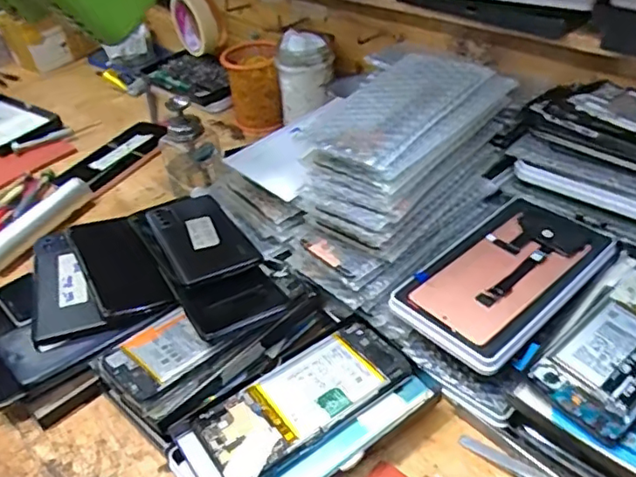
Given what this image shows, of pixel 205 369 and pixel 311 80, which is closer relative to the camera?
pixel 205 369

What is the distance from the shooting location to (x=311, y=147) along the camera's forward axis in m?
0.45

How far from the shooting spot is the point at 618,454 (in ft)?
1.19

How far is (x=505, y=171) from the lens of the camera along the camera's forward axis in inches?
21.79

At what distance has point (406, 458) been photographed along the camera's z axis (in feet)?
1.35

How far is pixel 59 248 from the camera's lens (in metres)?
0.57

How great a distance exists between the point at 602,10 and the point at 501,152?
15.0 cm

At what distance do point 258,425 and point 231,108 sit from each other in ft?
1.78

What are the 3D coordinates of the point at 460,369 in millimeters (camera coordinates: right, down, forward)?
(113, 103, 448)

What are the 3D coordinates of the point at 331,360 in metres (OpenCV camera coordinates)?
(0.011, 0.095, 0.448)

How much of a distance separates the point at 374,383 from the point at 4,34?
0.90 meters

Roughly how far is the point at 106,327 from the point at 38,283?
3.47 inches

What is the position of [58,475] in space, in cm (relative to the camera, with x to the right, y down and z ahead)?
(-19.0, 17.4, 42.4)

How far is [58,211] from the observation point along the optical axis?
2.104ft

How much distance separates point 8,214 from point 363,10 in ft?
1.51

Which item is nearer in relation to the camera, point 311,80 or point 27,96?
point 311,80

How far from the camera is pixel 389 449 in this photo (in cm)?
41.7

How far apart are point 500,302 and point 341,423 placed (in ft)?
0.50

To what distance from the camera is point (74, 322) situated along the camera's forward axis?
0.50m

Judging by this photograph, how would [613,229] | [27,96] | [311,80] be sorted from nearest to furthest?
[613,229] < [311,80] < [27,96]

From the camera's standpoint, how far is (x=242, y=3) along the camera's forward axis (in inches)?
30.47

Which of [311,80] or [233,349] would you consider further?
[311,80]

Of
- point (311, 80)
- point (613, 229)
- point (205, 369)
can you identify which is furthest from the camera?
point (311, 80)
